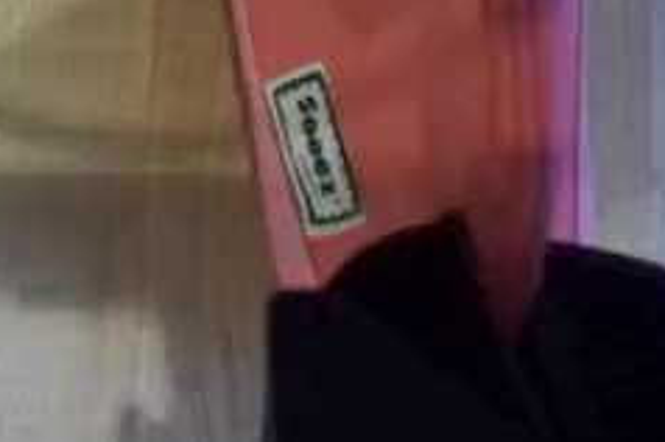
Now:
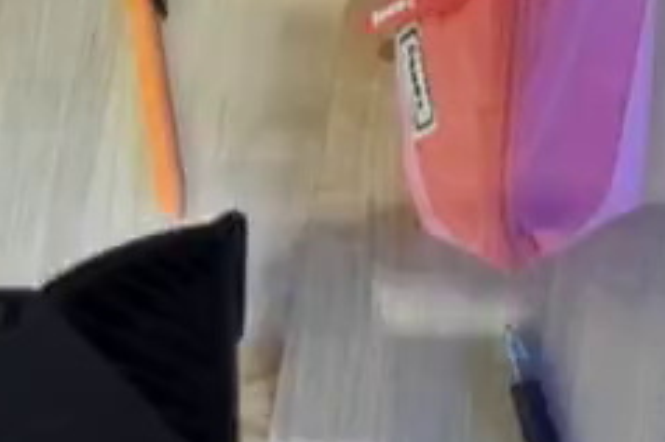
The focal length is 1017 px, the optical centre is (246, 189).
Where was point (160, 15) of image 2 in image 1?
out of view
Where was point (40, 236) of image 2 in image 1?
out of view
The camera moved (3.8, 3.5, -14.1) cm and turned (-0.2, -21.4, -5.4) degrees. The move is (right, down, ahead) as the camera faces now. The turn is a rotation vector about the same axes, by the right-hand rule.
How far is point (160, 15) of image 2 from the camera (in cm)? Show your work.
In image 1: out of view, so can't triangulate
Estimated depth ≈ 41.1 cm
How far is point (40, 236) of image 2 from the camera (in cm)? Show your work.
In image 1: out of view, so can't triangulate
Estimated depth ≈ 41.6 cm
